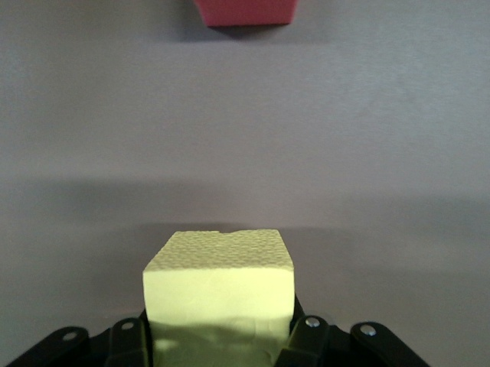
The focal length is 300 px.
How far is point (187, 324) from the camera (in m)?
0.113
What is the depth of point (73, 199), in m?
0.233
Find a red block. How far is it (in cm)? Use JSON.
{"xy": [245, 11], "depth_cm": 18.2}
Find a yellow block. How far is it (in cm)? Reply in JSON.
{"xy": [220, 295], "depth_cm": 11.2}
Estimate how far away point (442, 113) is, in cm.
20.9
